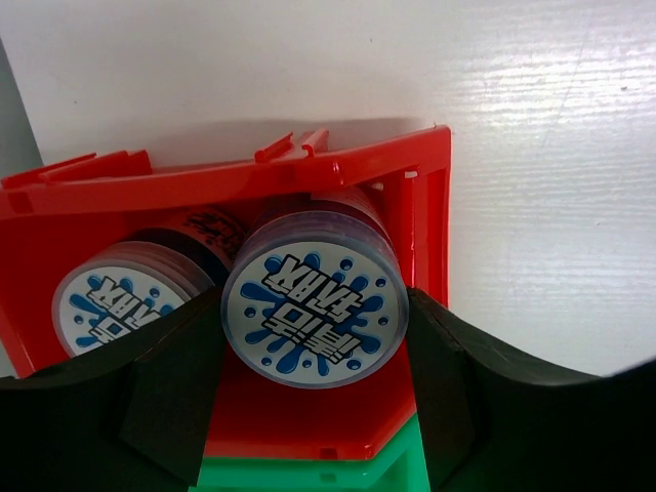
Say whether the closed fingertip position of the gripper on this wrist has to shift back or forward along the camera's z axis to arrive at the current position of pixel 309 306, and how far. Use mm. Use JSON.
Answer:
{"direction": "back", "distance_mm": 20}

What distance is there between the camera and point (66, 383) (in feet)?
0.199

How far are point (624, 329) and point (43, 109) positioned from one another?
0.318m

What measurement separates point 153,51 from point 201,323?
136 mm

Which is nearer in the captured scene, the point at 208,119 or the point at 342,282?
the point at 342,282

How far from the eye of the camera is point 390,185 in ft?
0.501

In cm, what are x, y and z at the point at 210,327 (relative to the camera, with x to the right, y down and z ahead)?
(-3.8, 2.5, 12.4)

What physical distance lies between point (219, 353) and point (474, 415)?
0.287 feet

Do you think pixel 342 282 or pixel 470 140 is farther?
pixel 470 140

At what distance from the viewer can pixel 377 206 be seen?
0.555 feet

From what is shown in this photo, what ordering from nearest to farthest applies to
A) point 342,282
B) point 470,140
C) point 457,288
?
point 342,282 → point 470,140 → point 457,288

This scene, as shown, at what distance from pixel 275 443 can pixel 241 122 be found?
0.142m

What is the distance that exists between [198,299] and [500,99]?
0.148m

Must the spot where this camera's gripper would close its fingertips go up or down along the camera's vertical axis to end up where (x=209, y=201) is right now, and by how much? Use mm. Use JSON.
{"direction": "up", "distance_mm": 32}

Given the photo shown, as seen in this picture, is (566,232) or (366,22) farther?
(566,232)

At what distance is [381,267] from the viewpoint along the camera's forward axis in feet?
0.405

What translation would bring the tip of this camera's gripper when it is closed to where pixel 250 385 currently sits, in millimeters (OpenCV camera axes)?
(-32, 48, 42)

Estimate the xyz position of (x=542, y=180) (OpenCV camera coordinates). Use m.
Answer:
(0.097, -0.030, 0.184)

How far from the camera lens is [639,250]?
19.2cm

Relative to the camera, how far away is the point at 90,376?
6.8 centimetres

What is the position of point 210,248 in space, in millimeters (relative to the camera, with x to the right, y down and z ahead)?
(-50, 1, 165)

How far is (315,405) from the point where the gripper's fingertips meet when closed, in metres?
0.058

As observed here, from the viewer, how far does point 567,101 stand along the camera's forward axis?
0.560 feet

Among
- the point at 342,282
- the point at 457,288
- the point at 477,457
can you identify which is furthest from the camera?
the point at 457,288

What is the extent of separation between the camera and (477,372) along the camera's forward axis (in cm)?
7.3

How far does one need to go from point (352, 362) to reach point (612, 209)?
145 mm

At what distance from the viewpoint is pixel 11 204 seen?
0.420ft
